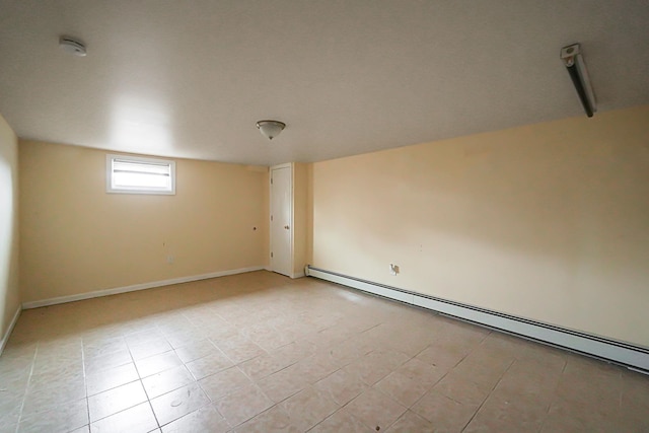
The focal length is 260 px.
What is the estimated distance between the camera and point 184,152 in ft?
13.6

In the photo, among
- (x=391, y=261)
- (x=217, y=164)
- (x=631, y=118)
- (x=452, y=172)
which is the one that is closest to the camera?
(x=631, y=118)

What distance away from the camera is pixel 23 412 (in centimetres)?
170

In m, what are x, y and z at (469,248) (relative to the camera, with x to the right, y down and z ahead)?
(1.74, 0.39, 3.15)

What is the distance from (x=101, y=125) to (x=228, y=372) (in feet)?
9.28

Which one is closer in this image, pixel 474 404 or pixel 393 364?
pixel 474 404

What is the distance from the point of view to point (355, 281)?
432cm

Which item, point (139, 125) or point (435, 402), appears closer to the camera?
point (435, 402)

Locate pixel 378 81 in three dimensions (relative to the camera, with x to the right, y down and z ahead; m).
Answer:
(0.38, -0.95, 1.85)

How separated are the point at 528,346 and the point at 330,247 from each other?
3.03 meters

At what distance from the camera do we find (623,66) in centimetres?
164

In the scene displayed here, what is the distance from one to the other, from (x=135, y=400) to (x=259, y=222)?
4.09m

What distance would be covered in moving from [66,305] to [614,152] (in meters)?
6.48

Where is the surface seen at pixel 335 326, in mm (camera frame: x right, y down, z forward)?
(122, 1256, 2994)

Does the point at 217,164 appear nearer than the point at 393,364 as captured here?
No

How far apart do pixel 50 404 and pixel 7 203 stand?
2.22m

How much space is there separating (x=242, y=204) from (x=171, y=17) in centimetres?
443

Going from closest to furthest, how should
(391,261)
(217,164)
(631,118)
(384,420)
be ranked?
(384,420) < (631,118) < (391,261) < (217,164)

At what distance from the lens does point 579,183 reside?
2467 mm

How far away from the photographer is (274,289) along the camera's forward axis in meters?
4.38

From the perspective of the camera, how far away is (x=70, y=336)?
2732 millimetres

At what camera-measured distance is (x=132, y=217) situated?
13.7 feet

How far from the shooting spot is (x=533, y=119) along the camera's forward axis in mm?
2562
